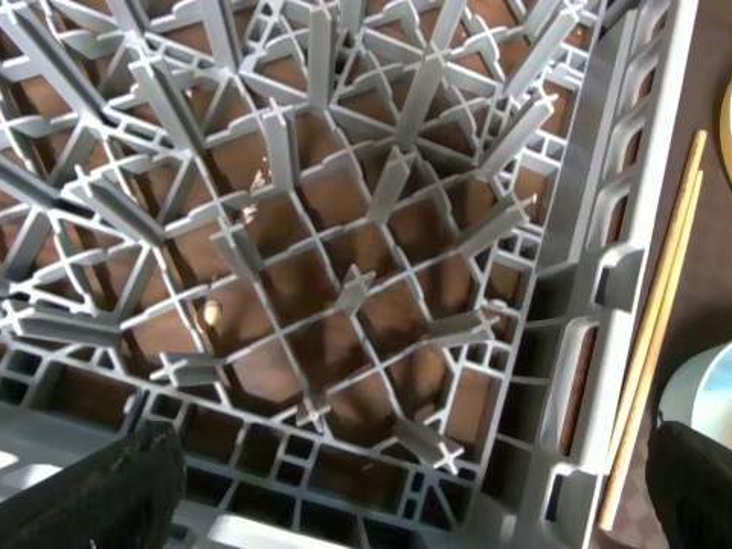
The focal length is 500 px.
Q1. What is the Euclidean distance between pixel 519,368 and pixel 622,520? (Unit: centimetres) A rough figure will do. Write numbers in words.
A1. eleven centimetres

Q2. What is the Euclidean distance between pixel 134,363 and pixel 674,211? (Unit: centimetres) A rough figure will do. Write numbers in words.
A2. thirty-three centimetres

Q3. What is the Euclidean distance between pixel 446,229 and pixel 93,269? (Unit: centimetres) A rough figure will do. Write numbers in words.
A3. nineteen centimetres

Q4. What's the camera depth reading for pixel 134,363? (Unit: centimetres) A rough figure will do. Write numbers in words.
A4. twenty-six centimetres

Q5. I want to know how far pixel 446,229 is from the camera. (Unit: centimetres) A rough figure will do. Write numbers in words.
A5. twenty-nine centimetres

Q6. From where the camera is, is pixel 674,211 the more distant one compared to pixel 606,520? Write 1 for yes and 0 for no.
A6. 1

